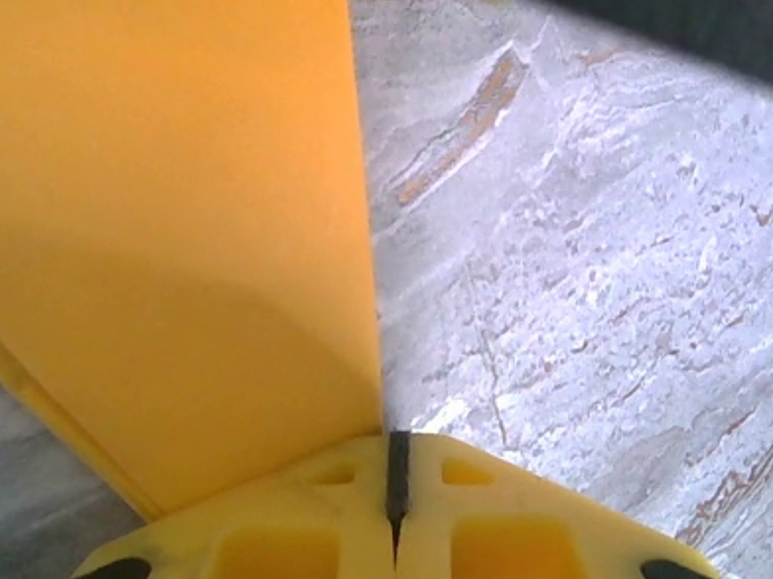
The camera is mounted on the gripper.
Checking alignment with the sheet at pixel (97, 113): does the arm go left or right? Left.
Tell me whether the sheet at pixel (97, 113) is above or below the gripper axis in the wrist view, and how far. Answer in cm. Up: 5 cm.
